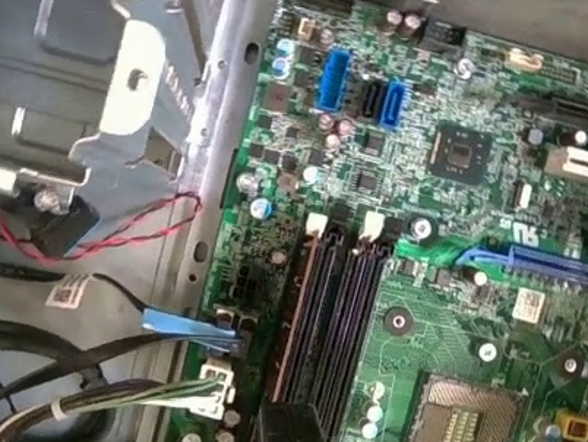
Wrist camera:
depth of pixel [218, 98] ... 23.8 cm.
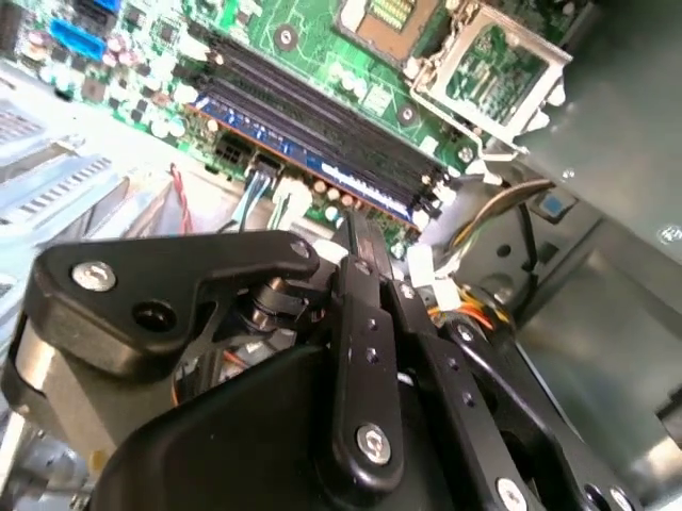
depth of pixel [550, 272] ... 30.3 cm.
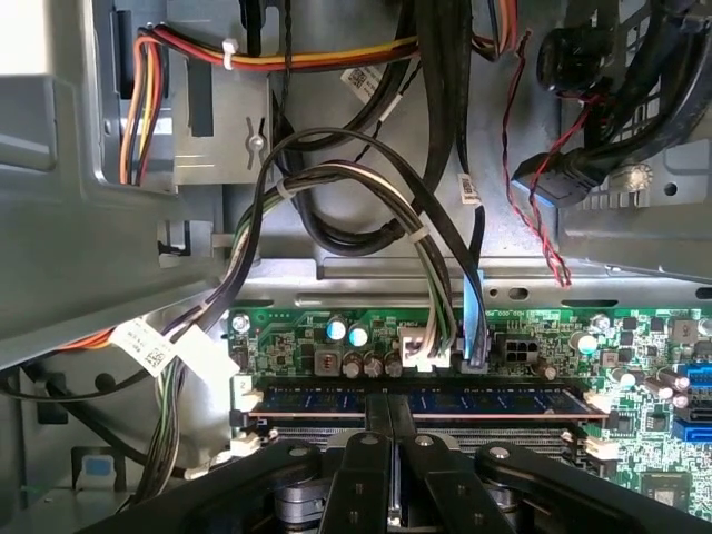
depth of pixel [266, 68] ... 13.5 cm.
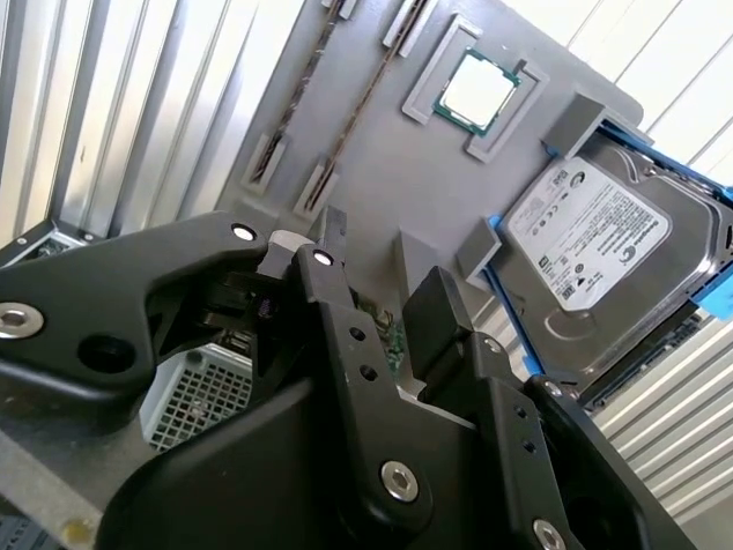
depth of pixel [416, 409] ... 8.6 cm.
